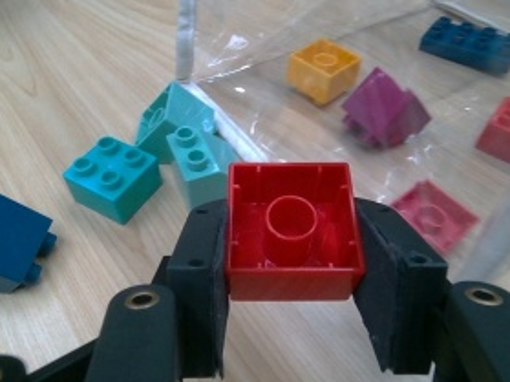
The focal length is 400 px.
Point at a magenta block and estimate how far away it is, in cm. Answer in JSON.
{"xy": [388, 116], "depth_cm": 21.1}
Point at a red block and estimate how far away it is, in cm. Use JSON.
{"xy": [293, 245], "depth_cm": 9.3}
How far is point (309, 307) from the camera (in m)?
0.17
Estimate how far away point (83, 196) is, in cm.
18.8
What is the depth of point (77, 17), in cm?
31.0
